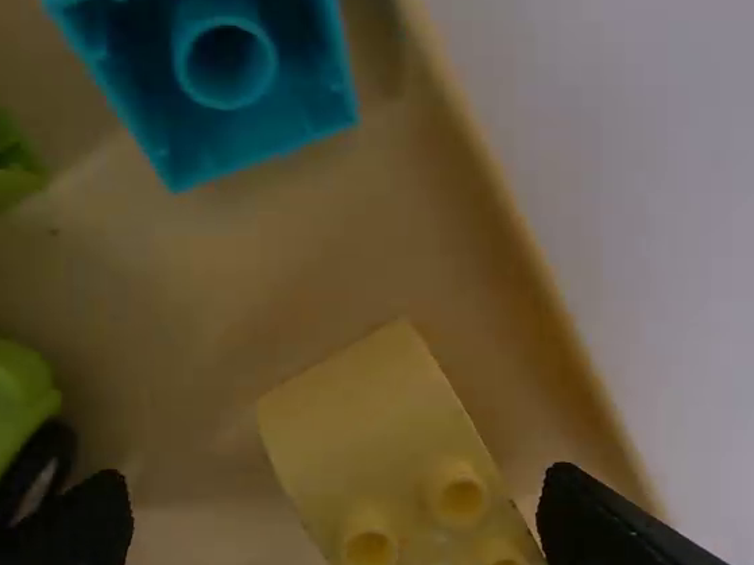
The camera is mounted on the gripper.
L/R of the blue brick at [221, 73] w.r.t. gripper: Left
Wrist camera up/down from the tool axis toward the blue brick at [221, 73]: Up
the blue brick at [221, 73] forward distance from tips along the tool axis: 0.6 in
wrist frame vert delta from the gripper axis to the pale yellow studded brick at [362, 417]: Up: 0.6 in
side shift to align with the pale yellow studded brick at [362, 417]: Right: 0.2 in
